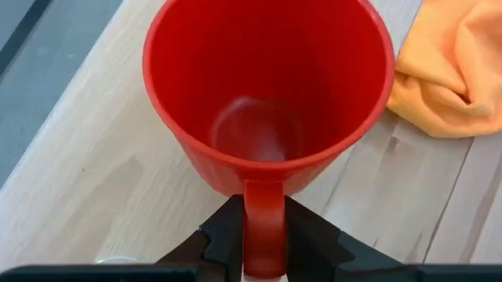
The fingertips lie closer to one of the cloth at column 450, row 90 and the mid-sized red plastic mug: the mid-sized red plastic mug.
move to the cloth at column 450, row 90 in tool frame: 224 mm to the right / 22 mm up / 212 mm forward.
